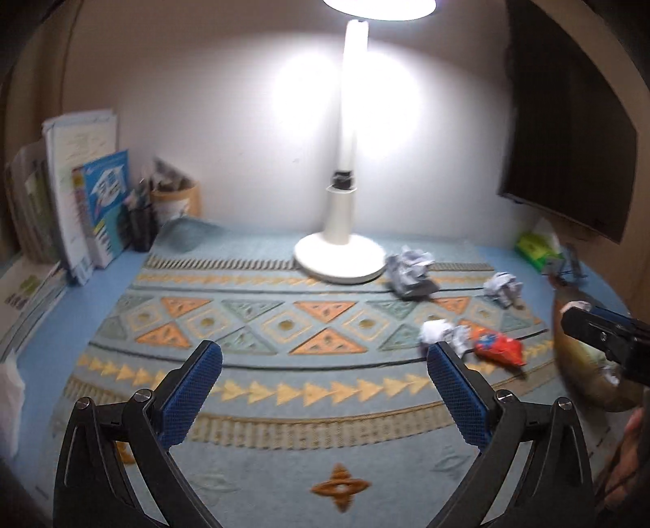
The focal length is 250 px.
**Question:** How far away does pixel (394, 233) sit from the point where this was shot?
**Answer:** 514 millimetres.

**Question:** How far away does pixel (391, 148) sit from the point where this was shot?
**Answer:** 424 millimetres.

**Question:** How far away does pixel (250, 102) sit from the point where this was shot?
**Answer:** 362 millimetres.

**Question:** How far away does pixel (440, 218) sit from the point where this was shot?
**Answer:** 503 millimetres.

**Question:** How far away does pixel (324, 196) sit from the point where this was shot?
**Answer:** 468 millimetres.

